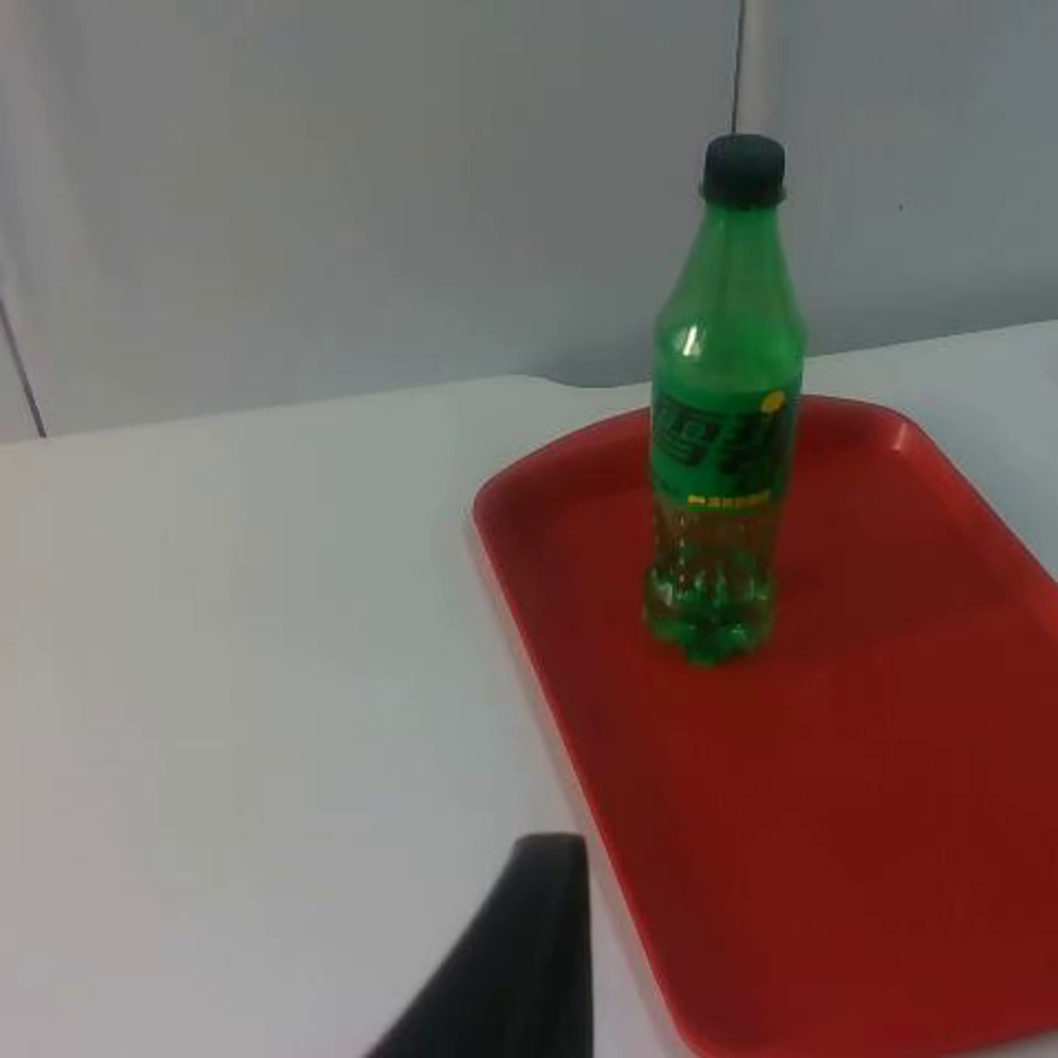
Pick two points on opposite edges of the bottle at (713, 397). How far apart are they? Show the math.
Physical size ≈ 5.7 cm
Endpoints: (654, 395), (797, 402)
Apparent size = sqrt((797 - 654)^2 + (402 - 395)^2) = 143 px
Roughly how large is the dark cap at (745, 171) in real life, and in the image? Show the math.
Physical size ≈ 2.8 cm
Endpoints: (704, 171), (783, 171)
Apparent size = 783 - 704 = 79 px
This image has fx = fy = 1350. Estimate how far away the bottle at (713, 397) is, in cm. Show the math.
Distance from the camera = focal length * physical size / apparent size = 1350 * 5.7 / 143 = 53.8 cm
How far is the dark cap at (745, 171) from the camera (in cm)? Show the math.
Distance from the camera = focal length * physical size / apparent size = 1350 * 2.8 / 79 = 47.8 cm
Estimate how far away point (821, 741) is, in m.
0.589
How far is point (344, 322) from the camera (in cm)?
75.4
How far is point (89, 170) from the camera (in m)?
0.659
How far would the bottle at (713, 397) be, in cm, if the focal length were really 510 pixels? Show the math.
Distance from the camera = focal length * physical size / apparent size = 510 * 5.7 / 143 = 20.3 cm
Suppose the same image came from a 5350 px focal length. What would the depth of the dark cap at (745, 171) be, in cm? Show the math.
Distance from the camera = focal length * physical size / apparent size = 5350 * 2.8 / 79 = 189.6 cm
